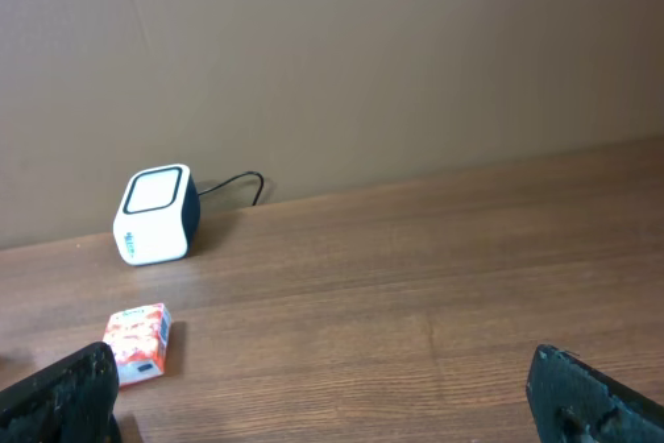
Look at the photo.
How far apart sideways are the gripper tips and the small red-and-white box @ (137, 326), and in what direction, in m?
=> 0.167 m left, approximately.
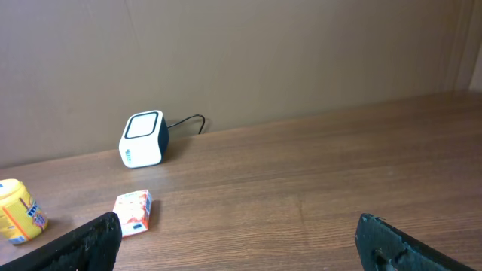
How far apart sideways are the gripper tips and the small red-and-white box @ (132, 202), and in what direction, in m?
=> 0.167 m left, approximately.
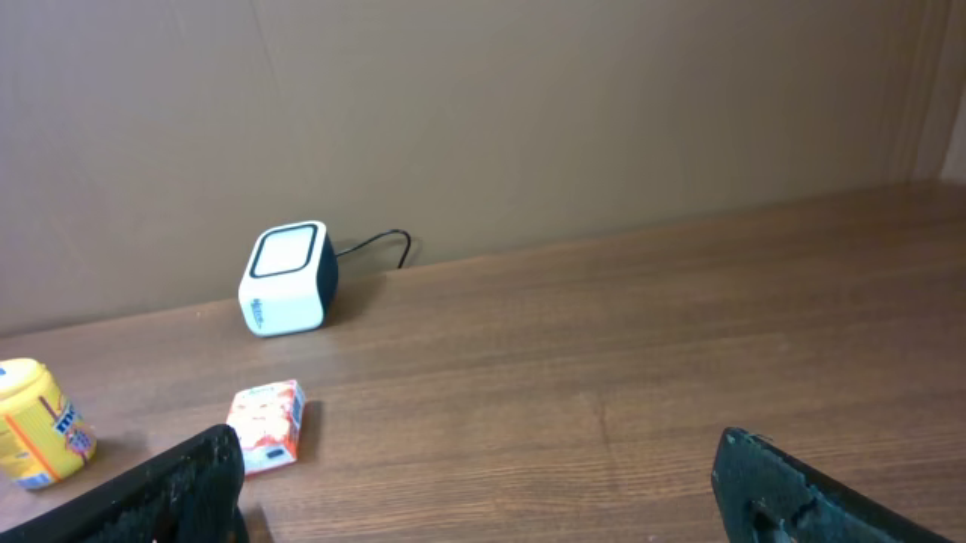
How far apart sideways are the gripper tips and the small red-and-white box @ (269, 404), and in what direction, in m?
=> 0.165 m left, approximately.
